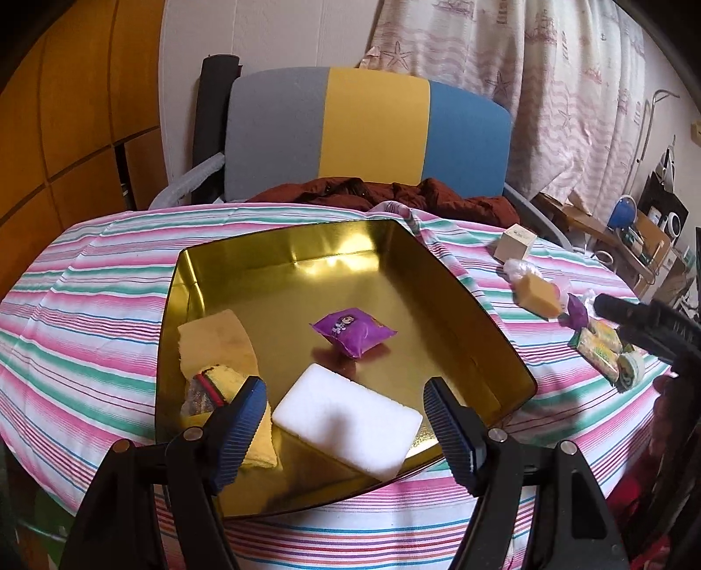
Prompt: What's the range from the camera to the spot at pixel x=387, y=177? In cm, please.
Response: Around 90.9 centimetres

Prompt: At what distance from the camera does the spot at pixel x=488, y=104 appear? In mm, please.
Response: Around 749 millimetres

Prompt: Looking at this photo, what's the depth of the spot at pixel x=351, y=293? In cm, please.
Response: Around 31.3 centimetres

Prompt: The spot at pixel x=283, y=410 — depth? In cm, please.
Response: Around 17.9 centimetres

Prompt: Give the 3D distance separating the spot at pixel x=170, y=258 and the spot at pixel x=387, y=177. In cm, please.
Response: Around 81.2 centimetres

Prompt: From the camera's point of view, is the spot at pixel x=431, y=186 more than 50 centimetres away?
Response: Yes

